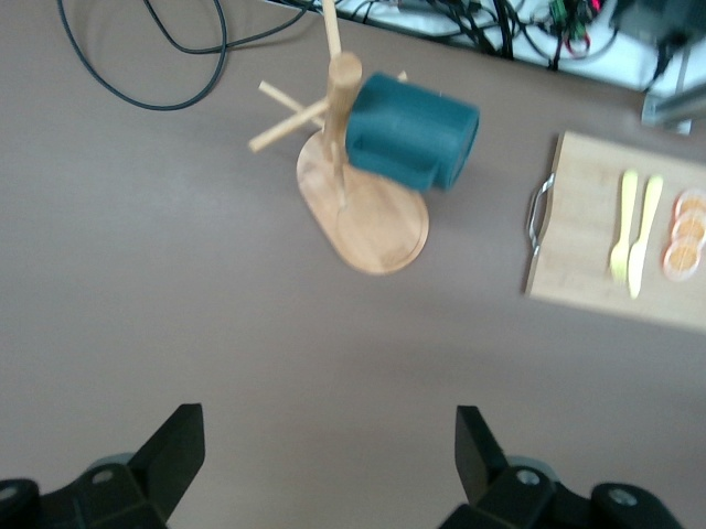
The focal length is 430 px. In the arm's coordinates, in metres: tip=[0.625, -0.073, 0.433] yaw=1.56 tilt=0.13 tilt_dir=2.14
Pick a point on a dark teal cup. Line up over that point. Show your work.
Dark teal cup: at (410, 135)
Spot straight below the gripper: (317, 308)
Gap right in the picture ~ 0.073 m
Gap up in the picture ~ 0.164 m
Picture right, in the arm's axes = (cos(yaw), sin(yaw)) = (cos(1.56), sin(1.56)) = (0.011, 1.000)
Picture up, in the arm's axes = (-sin(yaw), cos(yaw)) = (-1.000, 0.011)
Move = gap right * picture right + gap up * picture up = 0.073 * (0.011, 1.000) + 0.164 * (-1.000, 0.011) = (-0.163, 0.075) m
New position = tip + move = (0.625, -0.073) + (-0.163, 0.075) = (0.462, 0.002) m
Distance to move = sqrt((-0.163)**2 + 0.075**2) = 0.179 m
Lined up to begin with (within 0.02 m)? 0.179 >= 0.02, so no
